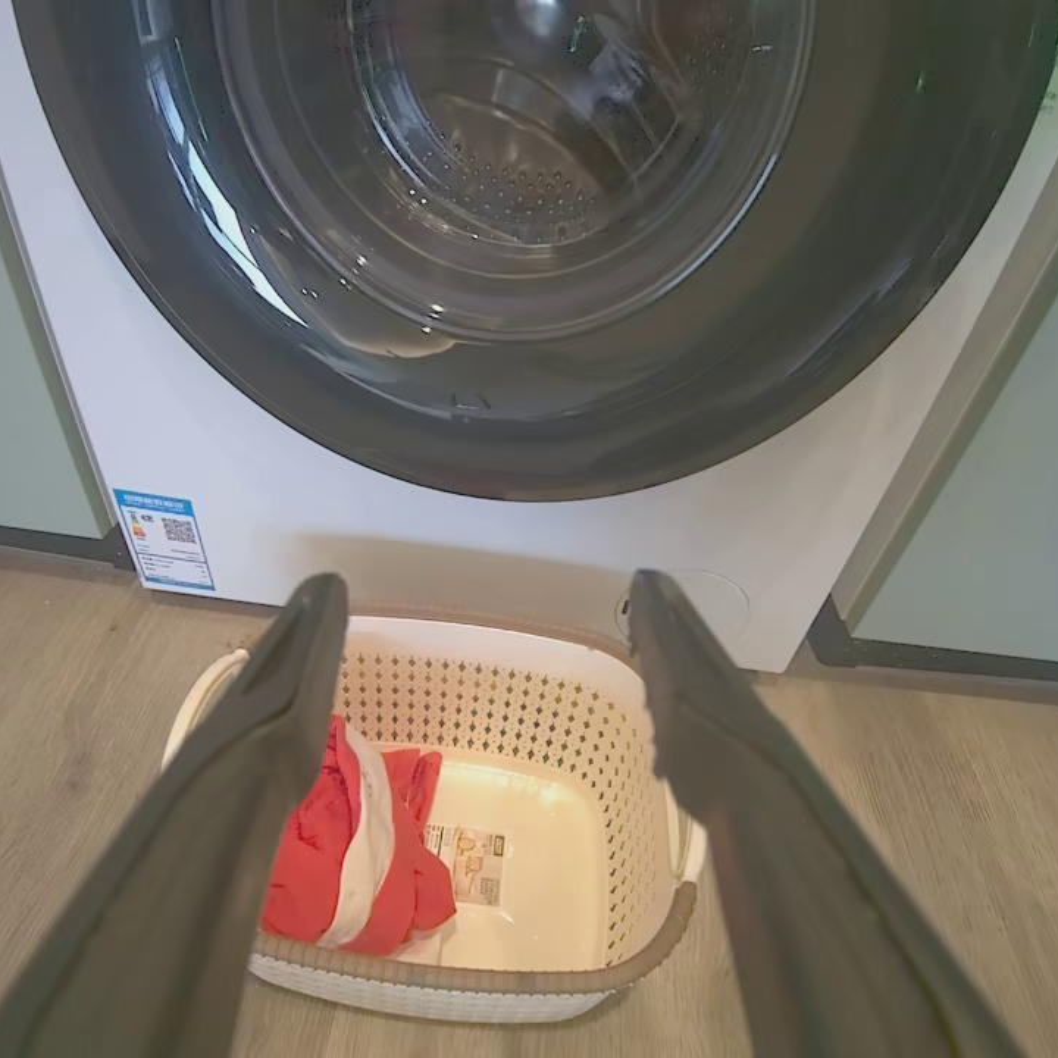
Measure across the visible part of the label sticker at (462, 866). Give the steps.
Real size: about 4.9 cm
Edge pixels: (458, 902), (467, 828)
Size in the image = sqrt((467 - 458)^2 + (902 - 828)^2) = 75 px
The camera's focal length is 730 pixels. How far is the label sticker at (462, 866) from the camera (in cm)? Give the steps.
Distance = focal length * real size / size in the image = 730 * 4.9 / 75 = 47.7 cm
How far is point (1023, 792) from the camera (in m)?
0.602
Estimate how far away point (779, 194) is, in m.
0.369
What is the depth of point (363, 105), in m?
0.397
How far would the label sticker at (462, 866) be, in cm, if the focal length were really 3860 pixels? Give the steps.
Distance = focal length * real size / size in the image = 3860 * 4.9 / 75 = 252.2 cm
